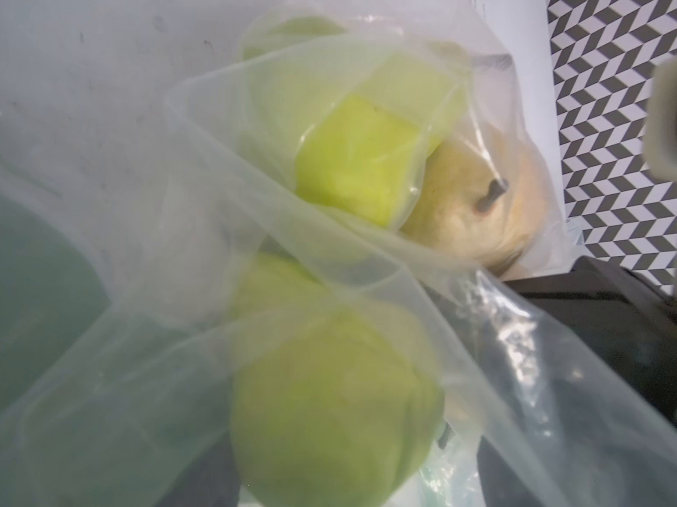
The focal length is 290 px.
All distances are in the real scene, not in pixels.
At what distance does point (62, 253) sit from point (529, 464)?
0.444 ft

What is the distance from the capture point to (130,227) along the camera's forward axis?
9.3 centimetres

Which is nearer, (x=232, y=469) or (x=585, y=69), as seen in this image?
(x=232, y=469)

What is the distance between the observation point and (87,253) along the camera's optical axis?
8.5 cm

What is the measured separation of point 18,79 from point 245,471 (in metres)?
0.114

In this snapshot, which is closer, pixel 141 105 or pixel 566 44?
pixel 141 105

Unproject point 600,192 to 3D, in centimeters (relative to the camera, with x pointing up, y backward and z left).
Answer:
(9.7, -50.0, -44.3)

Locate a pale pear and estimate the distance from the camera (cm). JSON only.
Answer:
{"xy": [467, 217], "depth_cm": 10.8}

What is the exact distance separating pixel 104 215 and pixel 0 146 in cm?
2.5

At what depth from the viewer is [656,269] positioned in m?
0.458

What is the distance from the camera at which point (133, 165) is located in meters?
0.094

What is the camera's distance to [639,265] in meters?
0.471

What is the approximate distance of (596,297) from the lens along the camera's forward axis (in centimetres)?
10.7

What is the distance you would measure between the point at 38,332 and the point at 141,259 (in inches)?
1.17

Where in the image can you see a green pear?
(333, 410)

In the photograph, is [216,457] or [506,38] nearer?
[216,457]

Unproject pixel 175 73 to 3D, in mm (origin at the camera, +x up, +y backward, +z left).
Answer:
(59, -104, 57)

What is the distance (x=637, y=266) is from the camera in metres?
0.473

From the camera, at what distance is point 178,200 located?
0.102 m
